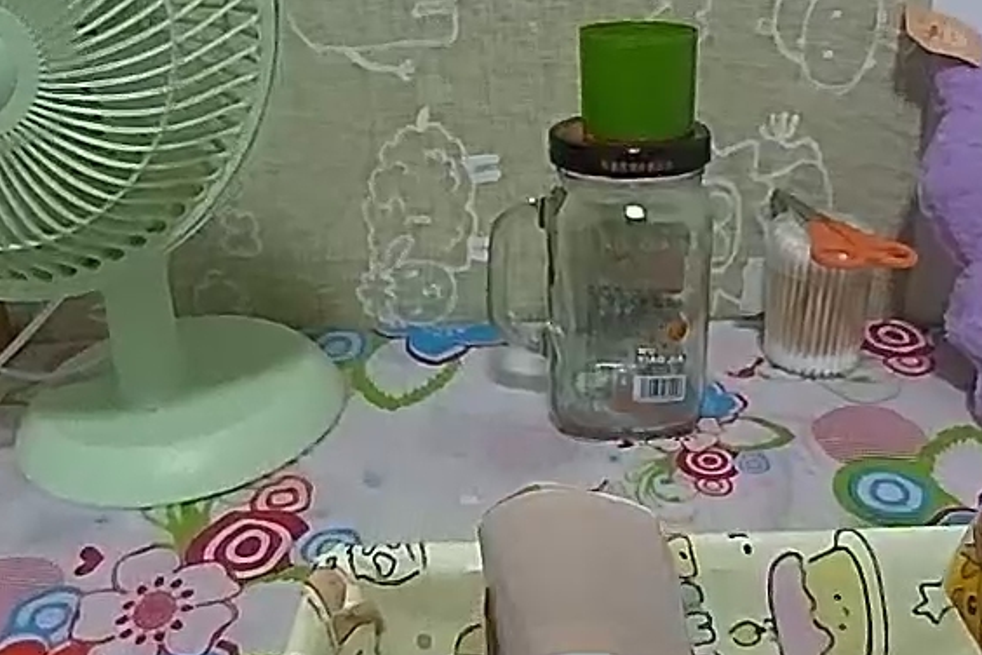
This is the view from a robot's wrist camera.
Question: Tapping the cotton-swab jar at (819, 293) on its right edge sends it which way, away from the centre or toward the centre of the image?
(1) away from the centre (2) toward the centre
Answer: 2

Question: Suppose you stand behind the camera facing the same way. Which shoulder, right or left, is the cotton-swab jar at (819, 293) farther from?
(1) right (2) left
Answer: 2

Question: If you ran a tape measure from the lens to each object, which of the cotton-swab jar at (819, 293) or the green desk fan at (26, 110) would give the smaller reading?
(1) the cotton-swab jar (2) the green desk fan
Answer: 2

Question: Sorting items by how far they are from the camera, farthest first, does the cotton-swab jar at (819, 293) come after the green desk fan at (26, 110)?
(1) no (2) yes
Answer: 1

